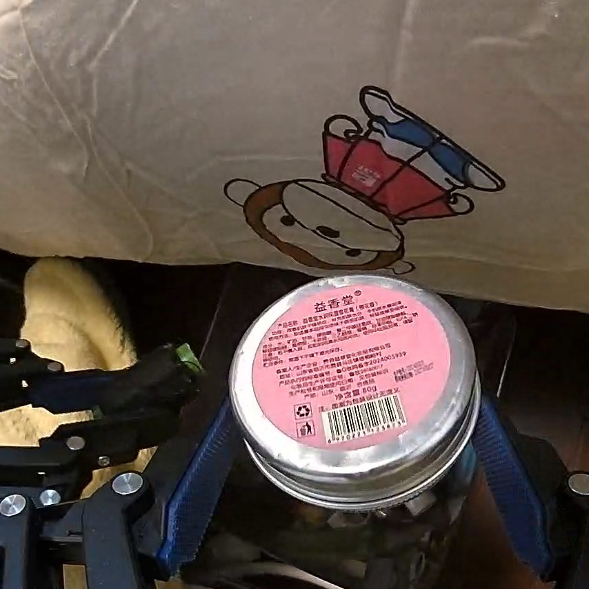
[request] Where in the image do you see the round metal tin, and how far from the camera (in mm)?
[reply] (353, 387), 99mm
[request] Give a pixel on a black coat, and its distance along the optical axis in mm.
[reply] No black coat in view, so I can't say.
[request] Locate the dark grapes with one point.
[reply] I can't spot any dark grapes.
